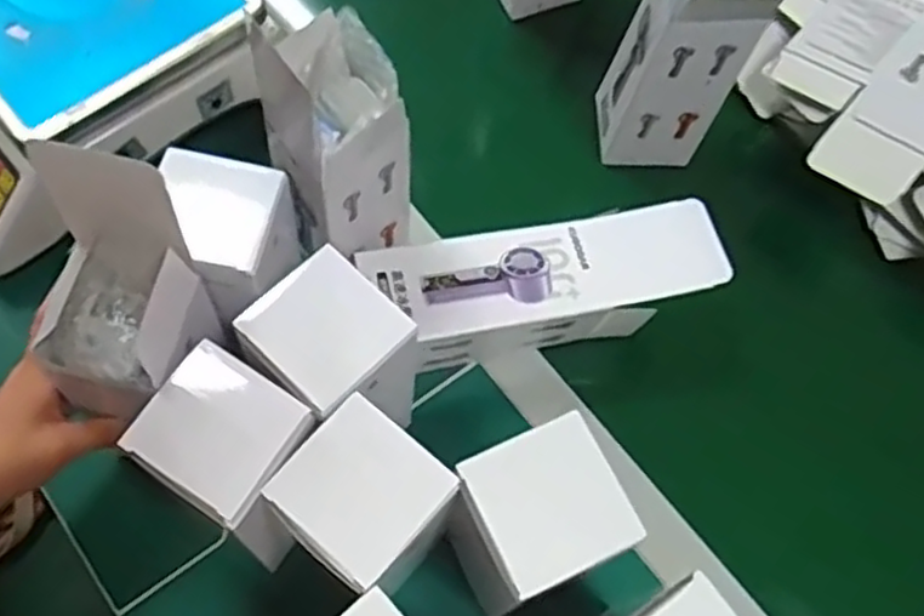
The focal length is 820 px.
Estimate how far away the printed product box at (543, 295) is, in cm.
58.1
